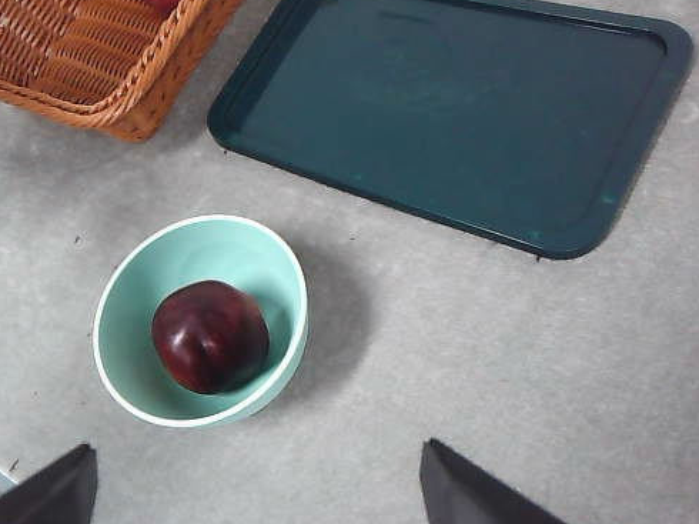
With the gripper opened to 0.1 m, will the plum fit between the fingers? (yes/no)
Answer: yes
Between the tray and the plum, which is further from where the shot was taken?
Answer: the tray
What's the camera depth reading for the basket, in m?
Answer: about 0.532 m
